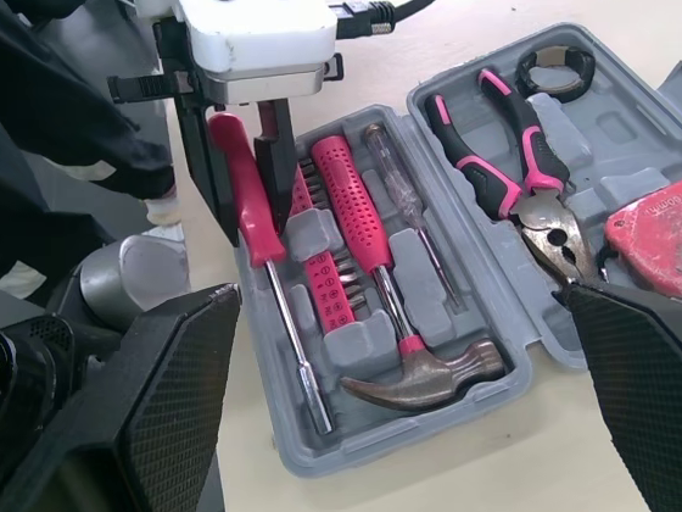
farther from camera (point (110, 365) vs point (446, 426)): point (446, 426)
farther from camera (the tool case at (385, 449) vs point (423, 144)): point (423, 144)
farther from camera (point (193, 93) vs point (649, 62)): point (649, 62)
farther from camera (point (158, 1) vs point (609, 243)): point (609, 243)
point-to-point distance point (158, 1)–the tool case at (385, 449): 19.6cm
